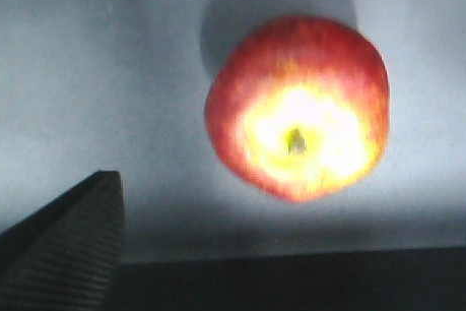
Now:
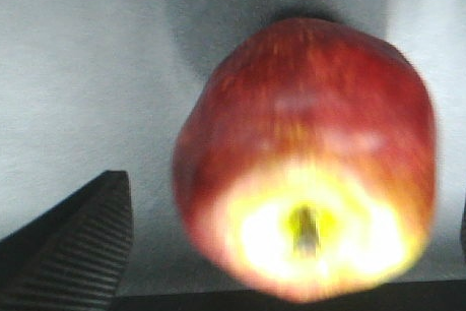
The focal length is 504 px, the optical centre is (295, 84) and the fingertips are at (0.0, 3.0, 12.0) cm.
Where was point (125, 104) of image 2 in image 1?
[165, 95]
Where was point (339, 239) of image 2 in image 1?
[320, 149]
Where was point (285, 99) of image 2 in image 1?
[283, 48]
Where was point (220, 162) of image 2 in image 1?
[241, 91]
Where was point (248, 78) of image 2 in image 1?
[259, 40]
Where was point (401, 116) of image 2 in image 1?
[358, 61]
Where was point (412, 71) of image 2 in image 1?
[367, 41]
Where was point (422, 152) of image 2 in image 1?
[374, 87]
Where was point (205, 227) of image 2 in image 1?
[230, 138]
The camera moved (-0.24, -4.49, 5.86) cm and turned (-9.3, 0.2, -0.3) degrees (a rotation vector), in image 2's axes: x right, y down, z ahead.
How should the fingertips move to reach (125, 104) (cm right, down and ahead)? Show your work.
In image 1: (165, 95)
Lens distortion: small
Corrected for the turn = (165, 95) rotated by (9.3, -0.2, 0.3) degrees = (162, 12)
Parallax in y = 12 - 104 = -92 px
Pixels from centre = 12 - 84 = -72 px
Depth = (focal length * move down - pixels from centre * move ahead) / parallax = (504 * (-4.49) - (-72) * 5.86) / (-92) = (-2262.96 - (-421.92)) / (-92) = -1841.04 / (-92) = 20.0 cm
Right of the camera = (x - centre x) * depth / focal length = (125 - 295) * 20.0 / 504 = -6.7 cm
Down from the camera = (y - centre y) * depth / focal length = (104 - 84) * 20.0 / 504 = 0.8 cm
From the fingertips = (right, down, depth) - fingertips = (-6.7, 0.8, 20.0) - (0.0, 3.0, 12.0) = (-6.7, -2.2, 8.0) cm
Between the fingers? no
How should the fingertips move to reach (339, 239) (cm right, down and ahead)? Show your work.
In image 1: (320, 149)
Lens distortion: small
Corrected for the turn = (320, 149) rotated by (9.3, -0.2, 0.3) degrees = (318, 67)
Parallax in y = 67 - 239 = -172 px
Pixels from centre = 67 - 84 = -17 px
Depth = (focal length * move down - pixels from centre * move ahead) / parallax = (504 * (-4.49) - (-17) * 5.86) / (-172) = (-2262.96 - (-99.62)) / (-172) = -2163.34 / (-172) = 12.6 cm
Right of the camera = (x - centre x) * depth / focal length = (339 - 295) * 12.6 / 504 = 1.1 cm
Down from the camera = (y - centre y) * depth / focal length = (239 - 84) * 12.6 / 504 = 3.9 cm
From the fingertips = (right, down, depth) - fingertips = (1.1, 3.9, 12.6) - (0.0, 3.0, 12.0) = (1.1, 0.9, 0.6) cm
Between the fingers? yes
